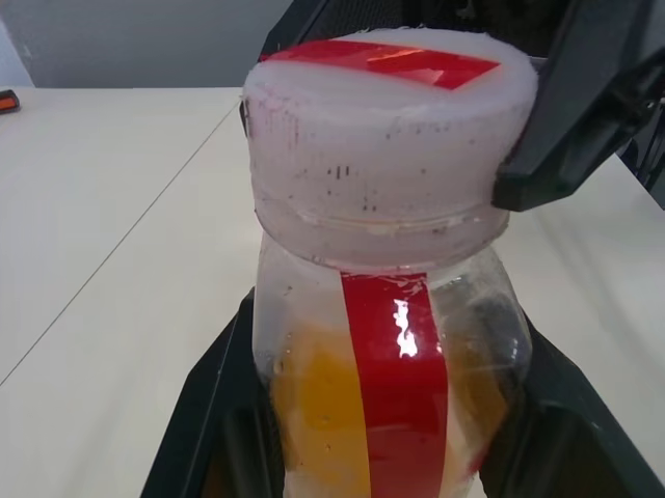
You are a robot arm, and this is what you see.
[request] Taking 40cm as the threshold, is point (161,223) beyond it from the camera? Yes or no?
[reply] no
[request] Tell me the distance from the viewpoint to point (247,314). Use centimeters.
[reply] 7.2
[request] is point (559,221) nearer to camera compared to point (612,15)
Yes or no?
[reply] no
[request] Camera distance of point (276,351)? Use centimeters.
[reply] 6.2
[request] How far does point (63,325) lie from the point of view of this shot? Use centimeters.
[reply] 21.9
[request] Determine the distance from point (63,325) to point (306,17). Use centimeters.
[reply] 21.6
[request] quick q: point (306,17) under 4cm from the cam? Yes or no?
[reply] no
